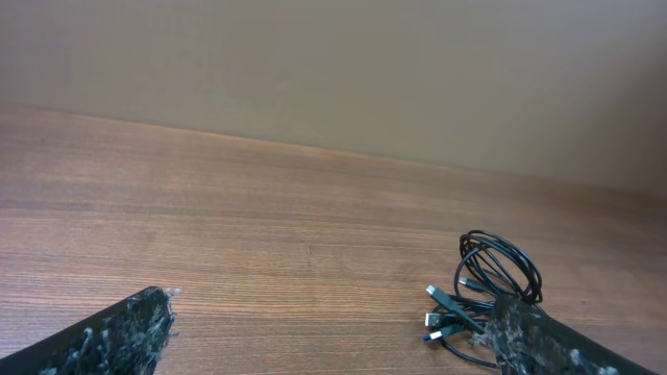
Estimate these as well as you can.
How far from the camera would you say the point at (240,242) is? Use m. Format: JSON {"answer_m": 0.369}
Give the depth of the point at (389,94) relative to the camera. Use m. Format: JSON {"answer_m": 0.610}
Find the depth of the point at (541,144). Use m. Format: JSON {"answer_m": 0.713}
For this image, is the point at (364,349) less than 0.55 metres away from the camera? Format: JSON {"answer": true}
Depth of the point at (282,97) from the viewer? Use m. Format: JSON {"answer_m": 0.587}
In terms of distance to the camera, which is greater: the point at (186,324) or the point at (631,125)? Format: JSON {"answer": "point at (631,125)"}
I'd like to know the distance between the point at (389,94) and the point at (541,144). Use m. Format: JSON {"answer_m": 0.364}
